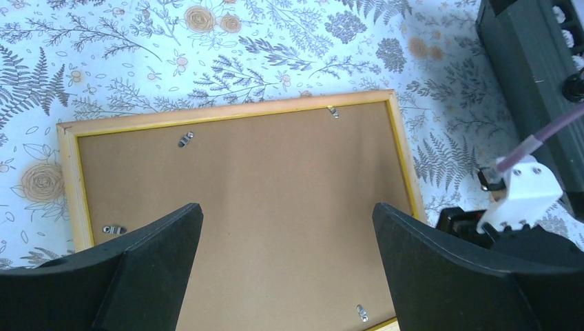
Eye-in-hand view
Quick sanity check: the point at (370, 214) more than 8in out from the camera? yep
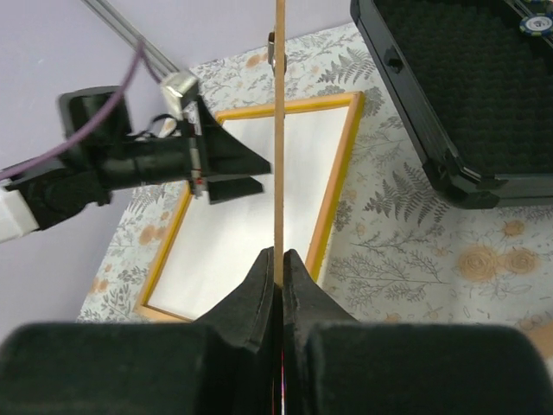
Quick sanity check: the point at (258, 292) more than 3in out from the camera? yep
